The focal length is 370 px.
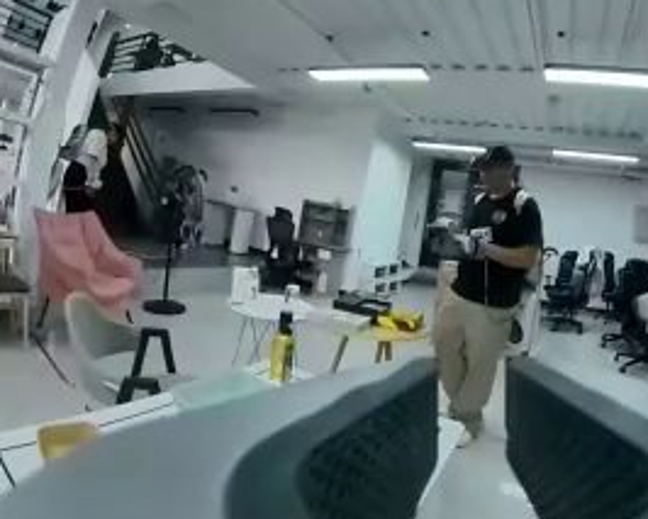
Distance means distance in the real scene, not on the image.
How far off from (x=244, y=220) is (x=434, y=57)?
3552 mm

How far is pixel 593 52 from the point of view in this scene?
2066 millimetres

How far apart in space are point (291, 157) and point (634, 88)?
4444mm

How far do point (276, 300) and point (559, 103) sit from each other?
142.50 inches

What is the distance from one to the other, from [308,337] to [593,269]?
3.78 metres

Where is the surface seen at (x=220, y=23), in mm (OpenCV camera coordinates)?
(-1200, -2281, 3416)

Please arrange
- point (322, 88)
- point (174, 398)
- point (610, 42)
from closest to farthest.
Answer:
point (174, 398), point (610, 42), point (322, 88)

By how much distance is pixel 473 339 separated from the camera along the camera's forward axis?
1.94 m

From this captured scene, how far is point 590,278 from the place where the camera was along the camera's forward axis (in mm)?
4119

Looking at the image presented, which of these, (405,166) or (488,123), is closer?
(488,123)

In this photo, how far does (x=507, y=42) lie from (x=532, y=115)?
1861mm

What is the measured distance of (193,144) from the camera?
5997mm

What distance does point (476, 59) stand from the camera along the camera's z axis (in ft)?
9.47

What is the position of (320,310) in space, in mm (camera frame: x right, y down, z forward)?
(-22, 255, 1924)

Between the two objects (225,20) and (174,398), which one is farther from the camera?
(225,20)

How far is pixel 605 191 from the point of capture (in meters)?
3.88

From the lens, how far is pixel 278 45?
3.67 metres

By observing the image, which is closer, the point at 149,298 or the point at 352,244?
the point at 149,298

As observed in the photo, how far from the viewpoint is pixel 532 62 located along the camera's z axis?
2577 millimetres

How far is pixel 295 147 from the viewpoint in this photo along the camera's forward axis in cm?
522.1

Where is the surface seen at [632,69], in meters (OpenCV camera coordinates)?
(2.048, -1.285, 1.682)

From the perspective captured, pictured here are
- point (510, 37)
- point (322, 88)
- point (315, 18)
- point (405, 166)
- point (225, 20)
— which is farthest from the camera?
point (405, 166)

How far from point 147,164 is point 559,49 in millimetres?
6227
